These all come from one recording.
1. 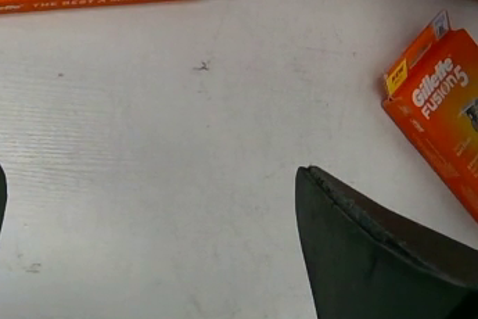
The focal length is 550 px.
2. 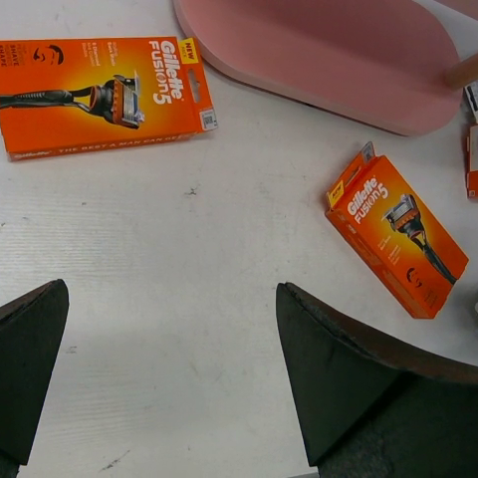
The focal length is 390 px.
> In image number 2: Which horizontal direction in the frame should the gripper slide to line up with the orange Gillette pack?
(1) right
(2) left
(1) right
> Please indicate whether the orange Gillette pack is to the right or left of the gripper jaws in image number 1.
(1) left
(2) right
(2) right
